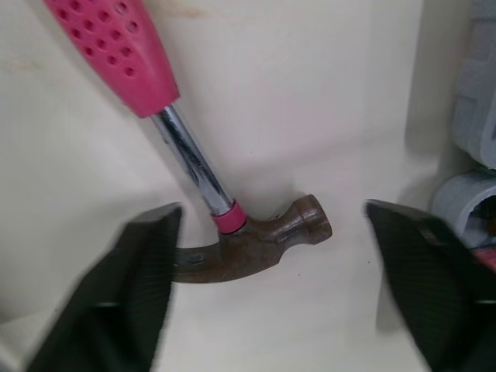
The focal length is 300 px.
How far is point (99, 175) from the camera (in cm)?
10.2
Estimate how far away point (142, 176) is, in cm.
10.5
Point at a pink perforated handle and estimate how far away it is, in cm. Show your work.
Position in the image: (114, 34)
Edges: (90, 64), (151, 21)
Apparent size = sqrt((151 - 90)**2 + (64 - 21)**2) = 75 px
Physical size ~ 1.9 cm
Depth = focal length * physical size / apparent size = 300 * 1.9 / 75 = 7.6 cm
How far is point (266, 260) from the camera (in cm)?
11.2
